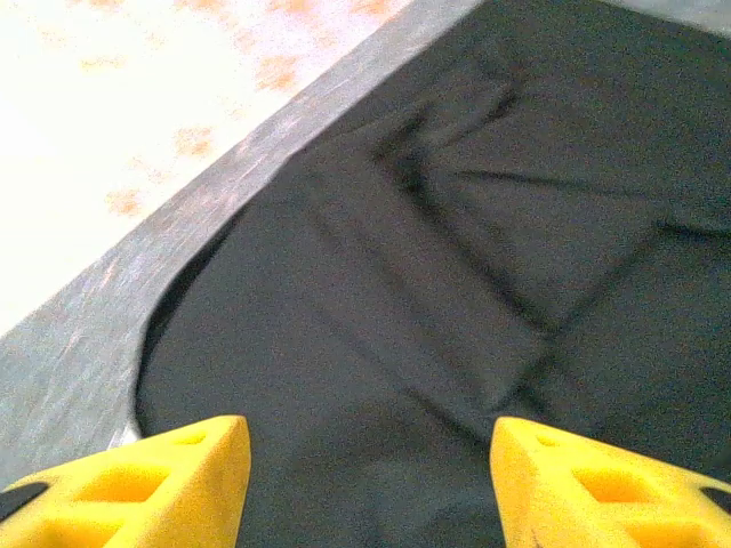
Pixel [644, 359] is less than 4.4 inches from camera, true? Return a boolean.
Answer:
False
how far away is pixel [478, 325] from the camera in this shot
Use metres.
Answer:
0.228 metres.
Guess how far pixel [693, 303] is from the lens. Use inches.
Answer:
8.4 inches.
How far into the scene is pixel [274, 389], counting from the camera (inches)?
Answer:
10.6 inches.
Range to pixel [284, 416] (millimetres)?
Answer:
261 millimetres.
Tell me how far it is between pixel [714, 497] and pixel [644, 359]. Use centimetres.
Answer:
17.7 centimetres.
